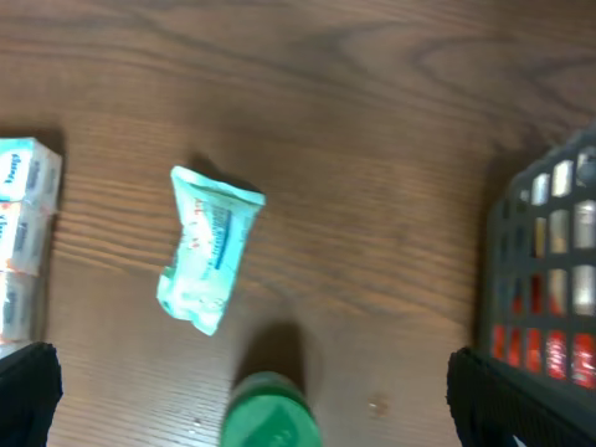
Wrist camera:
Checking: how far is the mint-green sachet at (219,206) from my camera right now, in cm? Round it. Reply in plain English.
32 cm from the camera.

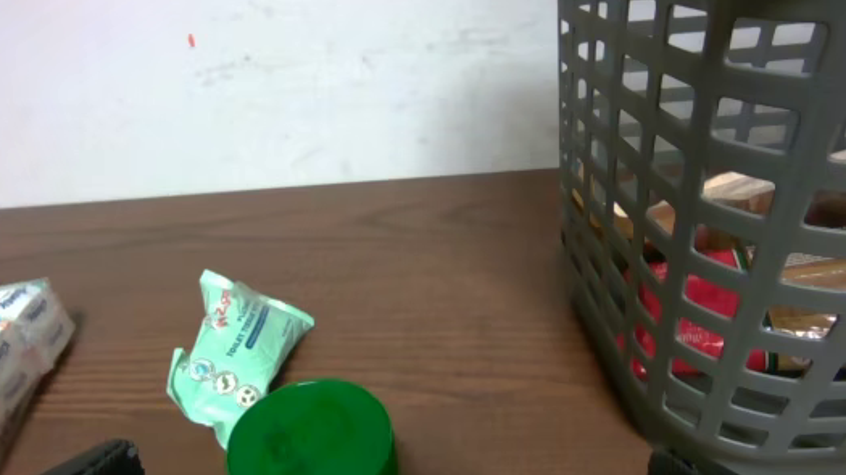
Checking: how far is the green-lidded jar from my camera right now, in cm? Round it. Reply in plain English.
20 cm from the camera.

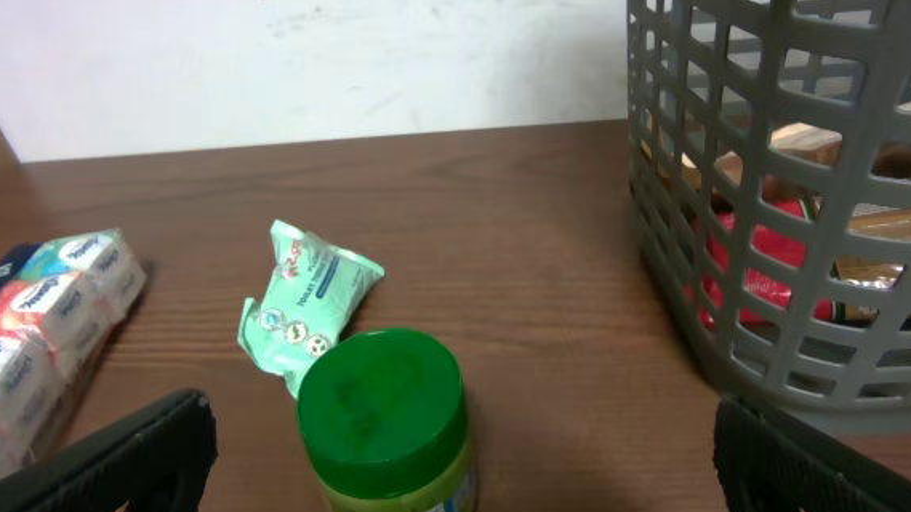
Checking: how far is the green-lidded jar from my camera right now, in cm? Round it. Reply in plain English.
20 cm from the camera.

